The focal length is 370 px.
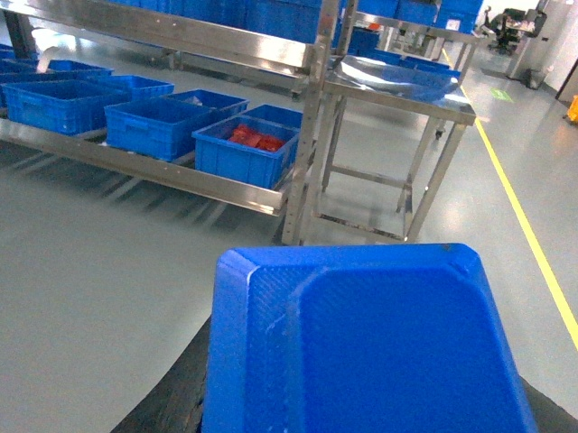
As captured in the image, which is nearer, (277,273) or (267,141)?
(277,273)

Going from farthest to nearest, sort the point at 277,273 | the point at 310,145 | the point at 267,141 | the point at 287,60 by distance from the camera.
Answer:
the point at 267,141
the point at 310,145
the point at 287,60
the point at 277,273

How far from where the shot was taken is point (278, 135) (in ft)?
5.91

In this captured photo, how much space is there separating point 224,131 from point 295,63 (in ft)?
2.07

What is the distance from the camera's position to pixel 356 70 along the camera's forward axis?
1.55 m

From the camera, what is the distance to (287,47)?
1126 millimetres

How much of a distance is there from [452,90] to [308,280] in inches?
67.64

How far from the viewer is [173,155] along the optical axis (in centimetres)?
155.8

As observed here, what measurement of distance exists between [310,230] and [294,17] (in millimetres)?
980

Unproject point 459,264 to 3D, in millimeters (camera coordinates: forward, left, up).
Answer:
(64, -29, -7)

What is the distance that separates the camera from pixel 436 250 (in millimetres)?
69

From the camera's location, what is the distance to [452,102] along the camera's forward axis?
4.473ft

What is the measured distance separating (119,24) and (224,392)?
4.808 ft

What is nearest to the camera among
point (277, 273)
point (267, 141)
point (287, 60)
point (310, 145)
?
point (277, 273)

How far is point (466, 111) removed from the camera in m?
1.28

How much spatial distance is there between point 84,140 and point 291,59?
1002 mm

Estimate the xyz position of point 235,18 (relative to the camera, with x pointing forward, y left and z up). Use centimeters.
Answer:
(172.2, 29.0, 98.4)

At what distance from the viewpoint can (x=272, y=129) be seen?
70.73 inches

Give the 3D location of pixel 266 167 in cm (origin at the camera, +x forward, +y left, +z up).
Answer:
(140.8, 11.5, 22.3)

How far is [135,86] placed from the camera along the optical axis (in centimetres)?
231.4

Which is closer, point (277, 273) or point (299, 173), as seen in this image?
point (277, 273)

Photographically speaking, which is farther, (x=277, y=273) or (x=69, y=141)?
(x=69, y=141)

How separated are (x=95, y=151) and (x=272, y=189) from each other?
0.78 m
